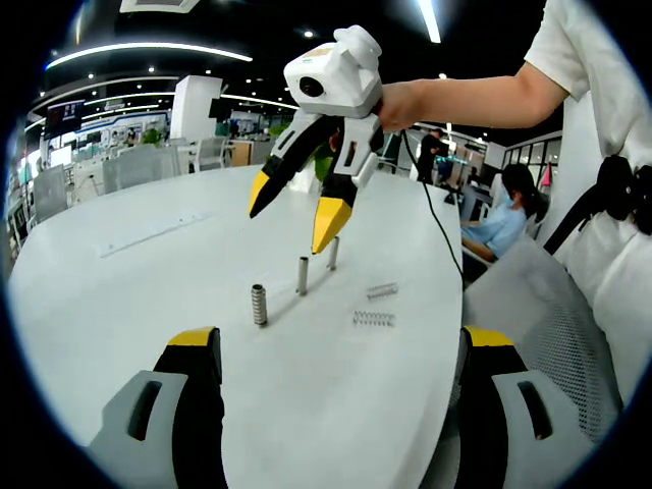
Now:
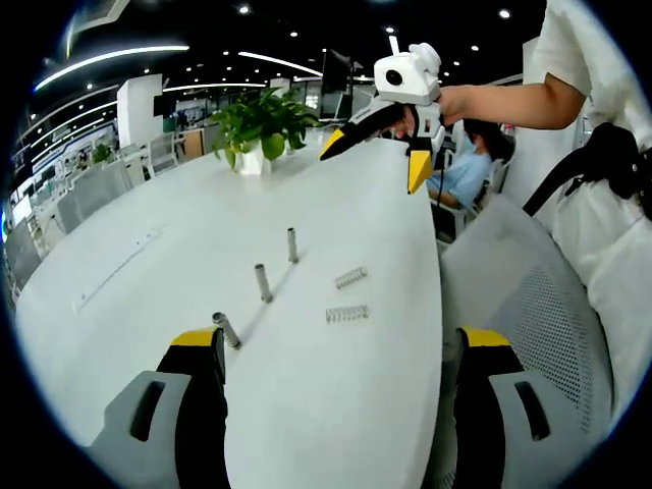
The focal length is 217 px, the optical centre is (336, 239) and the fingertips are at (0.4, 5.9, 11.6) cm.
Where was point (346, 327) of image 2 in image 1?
[371, 331]
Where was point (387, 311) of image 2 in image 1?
[411, 324]
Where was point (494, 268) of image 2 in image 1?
[514, 299]
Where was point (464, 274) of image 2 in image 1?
[486, 307]
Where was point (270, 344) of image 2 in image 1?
[297, 331]
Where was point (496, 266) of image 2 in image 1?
[516, 298]
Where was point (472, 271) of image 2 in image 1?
[493, 302]
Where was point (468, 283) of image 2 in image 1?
[490, 315]
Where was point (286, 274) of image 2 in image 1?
[322, 278]
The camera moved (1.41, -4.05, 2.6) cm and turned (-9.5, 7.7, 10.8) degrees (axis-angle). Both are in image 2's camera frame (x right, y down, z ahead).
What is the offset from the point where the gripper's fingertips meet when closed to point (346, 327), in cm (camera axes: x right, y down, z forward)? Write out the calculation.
In image 1: (371, 331)
Lens distortion: small
Without the rotation = (371, 331) rotated by (9.5, -7.7, -10.8) degrees = (353, 285)
Parallax in y = 285 − 327 = -42 px
Pixels from centre = 285 − 239 = 46 px
Depth = (focal length × move down − pixels from centre × move ahead) / parallax = (217 × (-4.05) − 46 × 2.6) / (-42) = (-878.85 − 119.6) / (-42) = -998.45 / (-42) = 23.8 cm
Right of the camera ≈ 1.1 cm
Down from the camera ≈ 10.2 cm
From the fingertips = (right, down, depth) − fingertips = (1.1, 10.2, 23.8) − (0.4, 5.9, 11.6) = (0.7, 4.3, 12.2) cm
Would closing now pinch that exact spot? no
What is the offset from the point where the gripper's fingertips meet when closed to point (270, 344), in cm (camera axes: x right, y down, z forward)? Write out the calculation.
In image 1: (297, 331)
Lens distortion: too large to triangulate
Depth by eye ≈ 21.6 cm
Right of the camera ≈ -7.4 cm
Down from the camera ≈ 11.9 cm
From the fingertips = (right, down, depth) − fingertips = (-7.4, 11.9, 21.6) − (0.4, 5.9, 11.6) = (-7.8, 6.0, 10.0) cm
Would closing now pinch that exact spot? no
